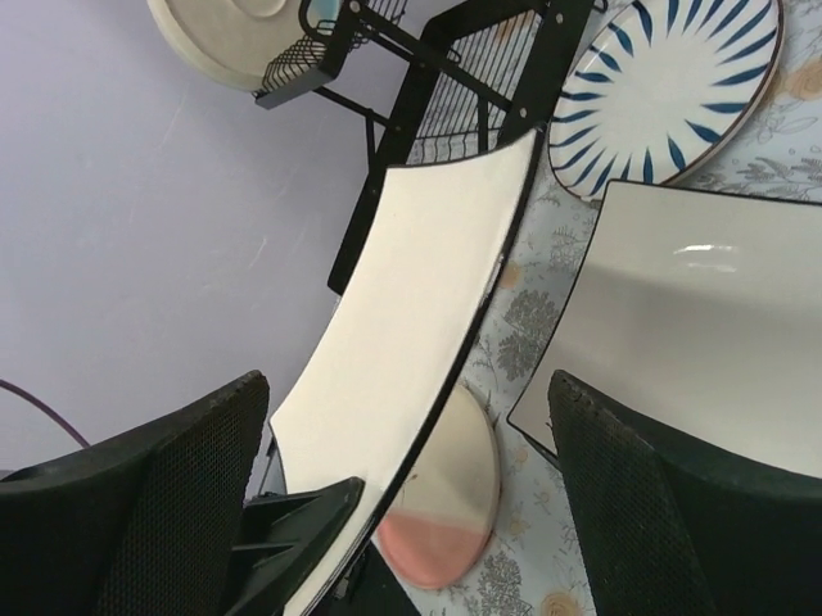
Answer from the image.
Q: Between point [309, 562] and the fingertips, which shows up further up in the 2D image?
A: The fingertips.
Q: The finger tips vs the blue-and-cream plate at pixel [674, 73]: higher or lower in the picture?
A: Lower.
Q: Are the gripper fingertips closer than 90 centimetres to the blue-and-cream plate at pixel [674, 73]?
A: Yes.
